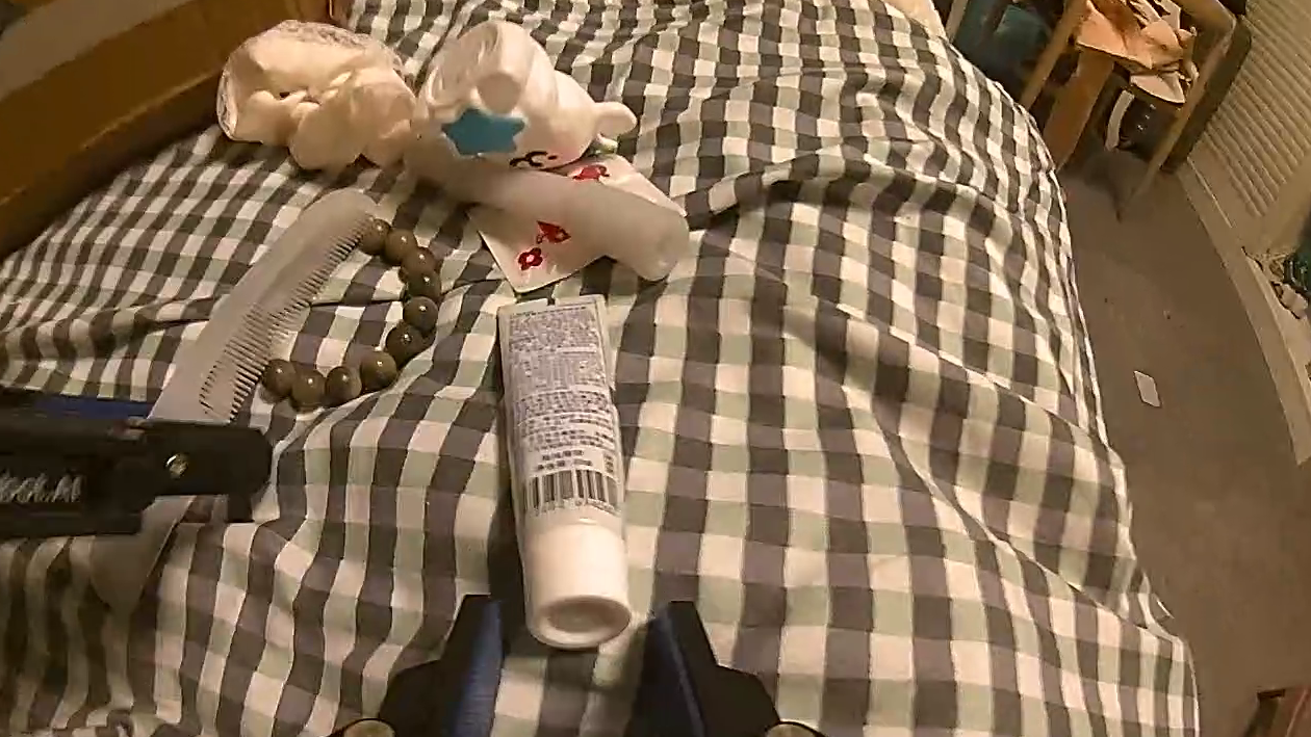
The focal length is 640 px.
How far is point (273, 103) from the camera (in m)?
0.217
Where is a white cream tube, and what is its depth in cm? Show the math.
Position in the image: (564, 429)
Opposite edges: (511, 481), (623, 469)
Size in pixels = √((623 − 511)² + (481 − 469)²) = 113 px
Real size ≈ 2.4 cm
Depth = focal length × real size / size in pixels = 640 × 2.4 / 113 = 13.6 cm
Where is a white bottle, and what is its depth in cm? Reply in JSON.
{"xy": [600, 211], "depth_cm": 19.6}
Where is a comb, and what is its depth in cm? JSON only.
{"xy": [267, 294], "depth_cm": 19.5}
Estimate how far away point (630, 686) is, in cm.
12.1
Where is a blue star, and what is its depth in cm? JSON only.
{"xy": [483, 132], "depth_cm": 19.0}
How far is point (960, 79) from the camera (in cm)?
22.6
